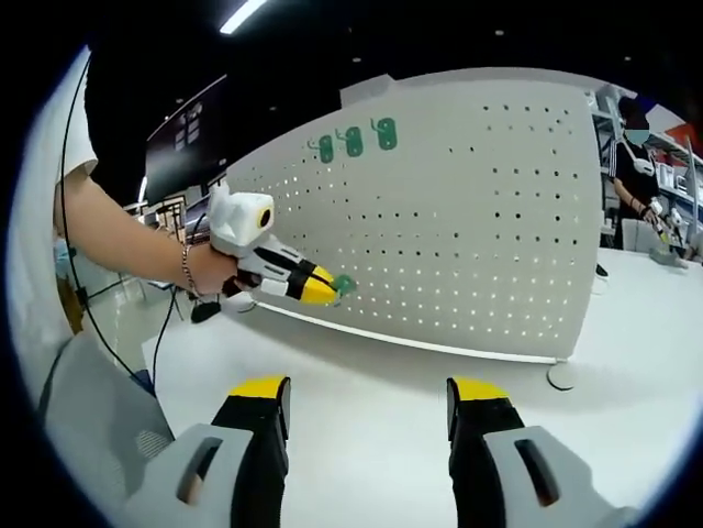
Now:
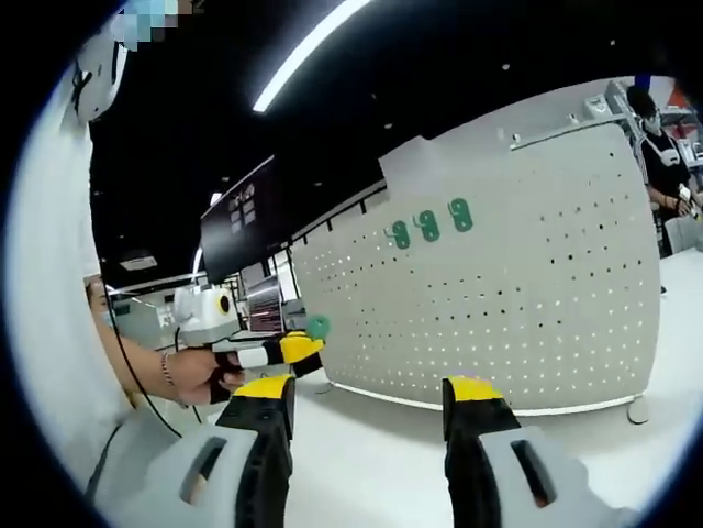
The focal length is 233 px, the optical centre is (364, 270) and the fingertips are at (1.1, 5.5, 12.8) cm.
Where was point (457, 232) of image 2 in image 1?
[380, 150]
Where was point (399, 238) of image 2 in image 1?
[323, 151]
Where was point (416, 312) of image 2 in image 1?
[345, 242]
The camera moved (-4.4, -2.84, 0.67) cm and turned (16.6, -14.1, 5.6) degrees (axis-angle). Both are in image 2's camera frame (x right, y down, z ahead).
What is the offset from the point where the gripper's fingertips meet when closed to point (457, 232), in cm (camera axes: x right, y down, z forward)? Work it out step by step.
Match in image 1: (380, 150)
Lens distortion: too large to triangulate
Depth ≈ 29.3 cm
Right of the camera ≈ 12.5 cm
Down from the camera ≈ -5.1 cm
From the fingertips = (right, down, depth) - fingertips = (12.5, -5.1, 29.3) - (1.1, 5.5, 12.8) = (11.4, -10.6, 16.5) cm
Between the fingers? no
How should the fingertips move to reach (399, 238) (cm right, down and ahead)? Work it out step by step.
Match in image 1: (323, 151)
Lens distortion: too large to triangulate
Depth ≈ 36.0 cm
Right of the camera ≈ 5.5 cm
Down from the camera ≈ -5.1 cm
From the fingertips = (right, down, depth) - fingertips = (5.5, -5.1, 36.0) - (1.1, 5.5, 12.8) = (4.4, -10.6, 23.2) cm
Between the fingers? no
